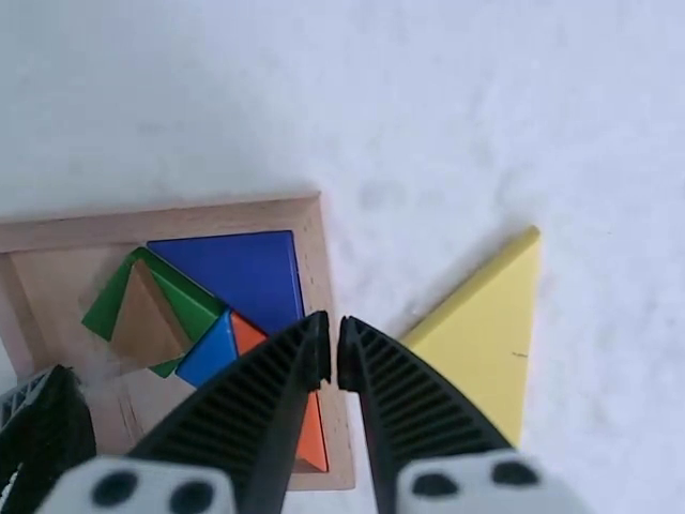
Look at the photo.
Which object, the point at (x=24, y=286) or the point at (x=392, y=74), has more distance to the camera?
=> The point at (x=24, y=286).
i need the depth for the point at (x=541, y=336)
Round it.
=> 7in.
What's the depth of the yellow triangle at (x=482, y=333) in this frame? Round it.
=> 6in.
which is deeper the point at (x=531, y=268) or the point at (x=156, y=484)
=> The point at (x=531, y=268).
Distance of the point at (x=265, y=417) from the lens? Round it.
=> 4in.
